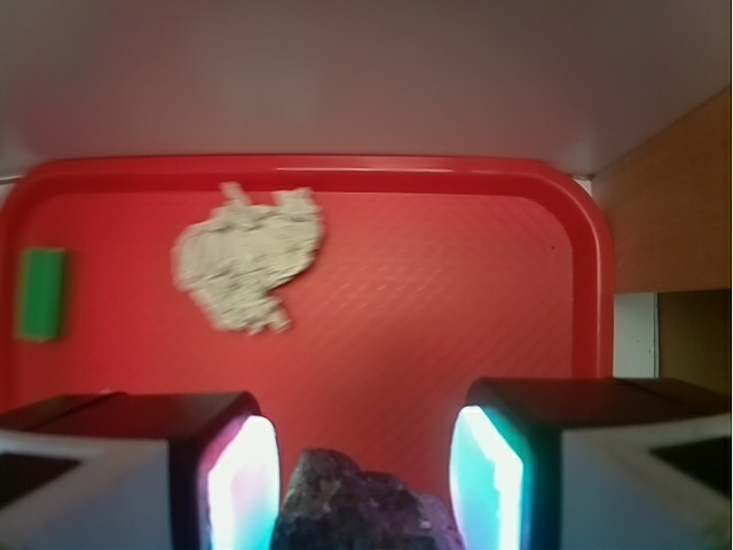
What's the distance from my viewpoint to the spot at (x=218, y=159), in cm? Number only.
24.2
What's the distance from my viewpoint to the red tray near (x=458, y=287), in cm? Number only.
23.8
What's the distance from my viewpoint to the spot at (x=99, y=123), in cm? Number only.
20.7
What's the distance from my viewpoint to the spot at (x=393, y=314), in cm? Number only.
24.0
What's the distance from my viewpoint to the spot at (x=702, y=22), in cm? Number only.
11.1
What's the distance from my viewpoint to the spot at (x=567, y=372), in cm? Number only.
23.0
